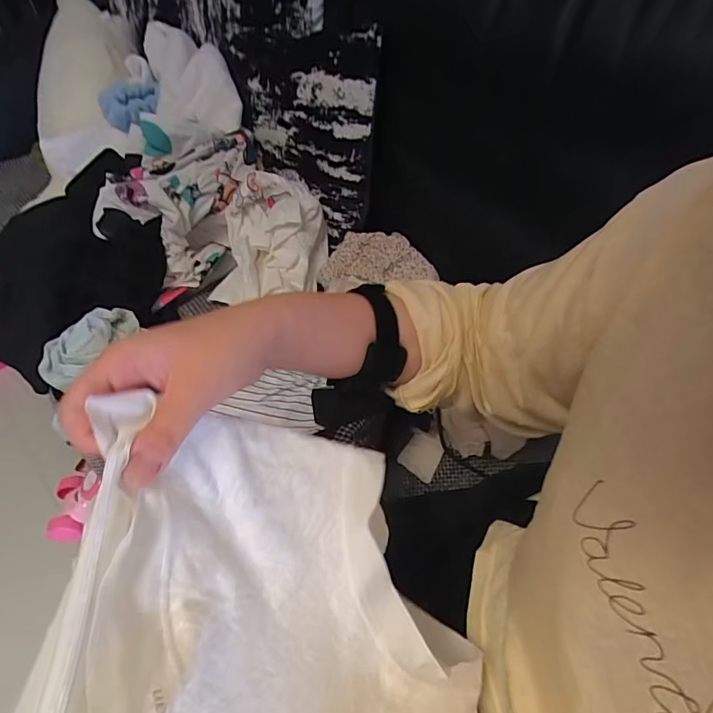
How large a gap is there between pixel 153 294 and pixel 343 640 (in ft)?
2.156

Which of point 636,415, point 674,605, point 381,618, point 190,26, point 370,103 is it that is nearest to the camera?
point 674,605

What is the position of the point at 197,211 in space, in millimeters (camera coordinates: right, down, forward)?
(-271, -247, 804)

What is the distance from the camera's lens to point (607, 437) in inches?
10.02

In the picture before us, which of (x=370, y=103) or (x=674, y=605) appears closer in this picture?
(x=674, y=605)

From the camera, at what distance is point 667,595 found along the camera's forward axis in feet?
0.707

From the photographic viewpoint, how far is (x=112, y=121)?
91.4 cm

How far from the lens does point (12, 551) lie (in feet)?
5.928

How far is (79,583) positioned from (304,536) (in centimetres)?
12.2

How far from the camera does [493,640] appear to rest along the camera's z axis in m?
0.352

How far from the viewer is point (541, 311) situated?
1.072 ft

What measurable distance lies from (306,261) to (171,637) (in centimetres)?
63.7

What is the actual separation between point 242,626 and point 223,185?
717mm

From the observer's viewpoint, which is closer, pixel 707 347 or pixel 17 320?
pixel 707 347

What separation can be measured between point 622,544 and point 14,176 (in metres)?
1.393

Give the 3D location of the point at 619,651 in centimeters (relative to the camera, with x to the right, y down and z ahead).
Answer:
(12.9, 14.5, 23.3)

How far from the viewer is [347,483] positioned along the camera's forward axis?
30.4 centimetres

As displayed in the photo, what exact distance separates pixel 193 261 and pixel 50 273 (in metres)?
0.218

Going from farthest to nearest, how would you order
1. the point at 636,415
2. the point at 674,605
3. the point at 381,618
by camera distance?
the point at 381,618
the point at 636,415
the point at 674,605

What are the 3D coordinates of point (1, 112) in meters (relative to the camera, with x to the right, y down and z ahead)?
(-0.935, -0.642, 1.246)

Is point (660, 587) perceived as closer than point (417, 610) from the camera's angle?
Yes

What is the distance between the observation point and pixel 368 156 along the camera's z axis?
772mm

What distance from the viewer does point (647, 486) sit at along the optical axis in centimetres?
22.9
